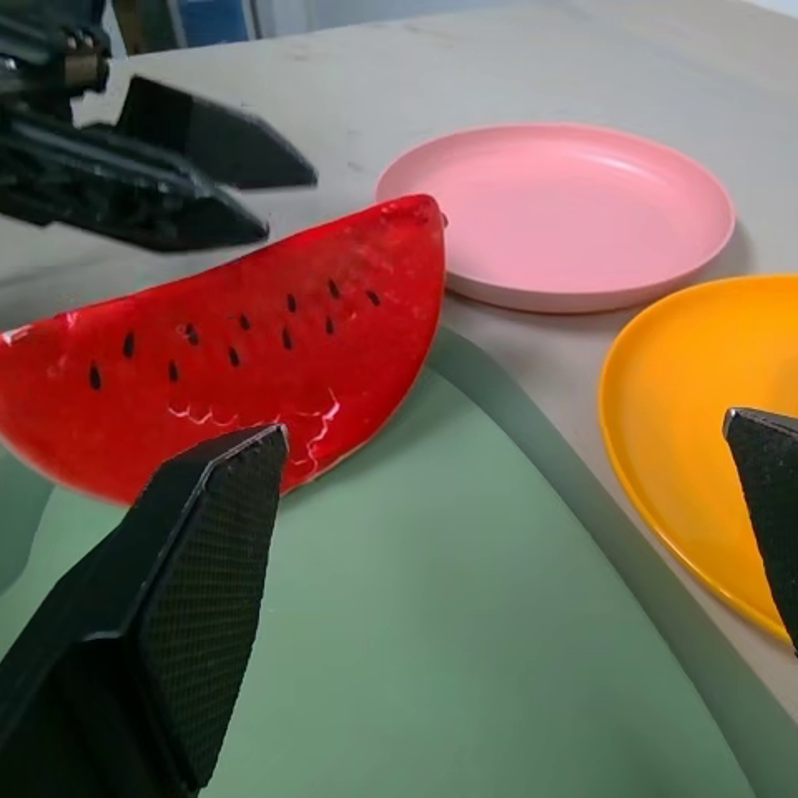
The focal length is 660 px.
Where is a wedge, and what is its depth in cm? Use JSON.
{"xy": [206, 356], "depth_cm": 20.5}
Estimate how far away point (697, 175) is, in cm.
37.2
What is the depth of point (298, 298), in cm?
21.6
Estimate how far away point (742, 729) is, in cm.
16.8
